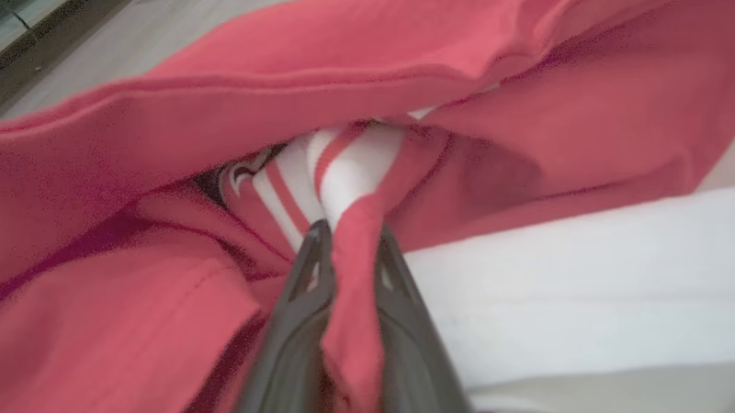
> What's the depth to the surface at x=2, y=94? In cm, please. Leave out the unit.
139.1
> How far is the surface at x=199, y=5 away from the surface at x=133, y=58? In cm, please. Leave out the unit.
30.0
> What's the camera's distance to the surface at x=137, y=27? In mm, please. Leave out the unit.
1462
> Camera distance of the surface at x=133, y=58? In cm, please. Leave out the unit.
129.8
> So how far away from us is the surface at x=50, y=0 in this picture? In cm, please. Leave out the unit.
136.6
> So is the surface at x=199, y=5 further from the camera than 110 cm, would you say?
yep
